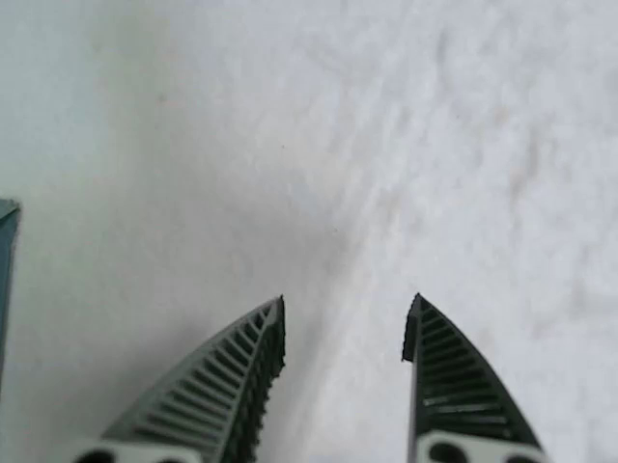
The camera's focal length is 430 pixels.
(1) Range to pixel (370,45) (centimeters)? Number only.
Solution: 15.7
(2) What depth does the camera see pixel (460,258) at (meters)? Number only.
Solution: 0.150
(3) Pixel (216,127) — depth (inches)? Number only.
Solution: 6.5
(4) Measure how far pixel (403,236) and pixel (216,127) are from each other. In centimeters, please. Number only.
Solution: 8.0
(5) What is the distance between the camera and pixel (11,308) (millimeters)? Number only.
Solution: 174
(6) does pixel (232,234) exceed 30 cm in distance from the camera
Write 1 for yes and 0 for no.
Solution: 0
